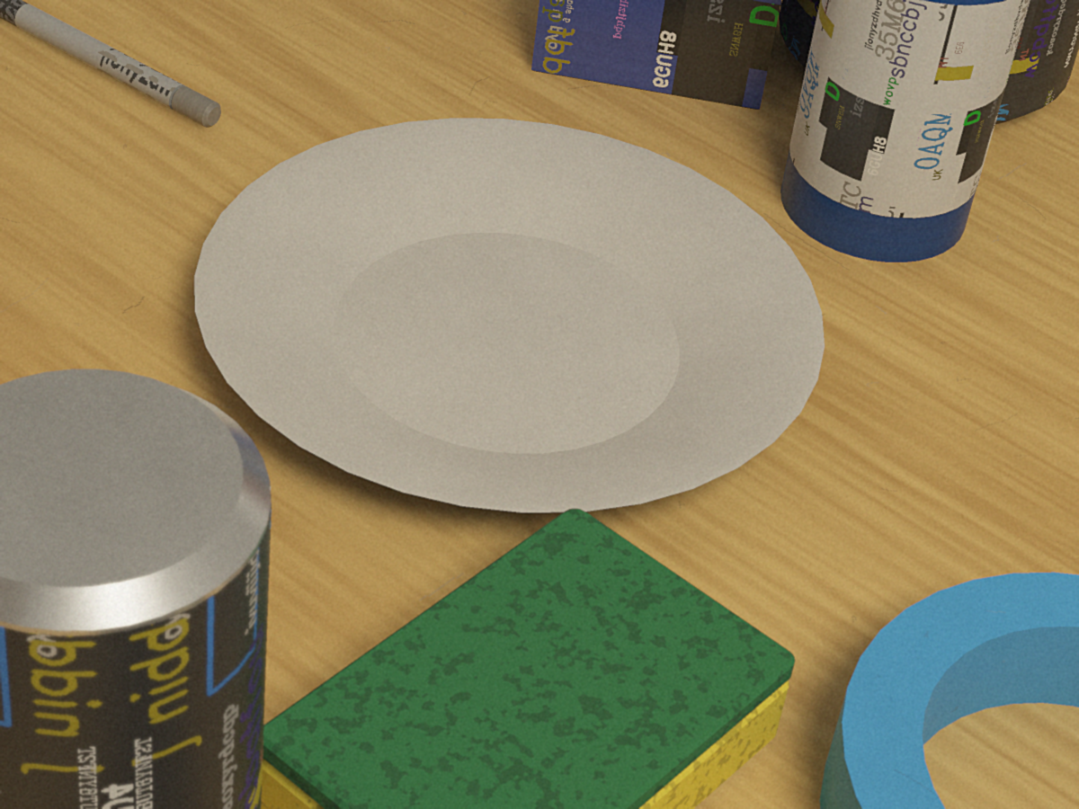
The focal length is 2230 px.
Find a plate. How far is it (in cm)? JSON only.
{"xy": [509, 315], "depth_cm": 55.9}
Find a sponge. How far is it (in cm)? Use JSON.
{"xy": [539, 692], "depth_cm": 43.6}
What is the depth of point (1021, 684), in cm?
47.8
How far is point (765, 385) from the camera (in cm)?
53.2
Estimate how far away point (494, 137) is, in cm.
59.7
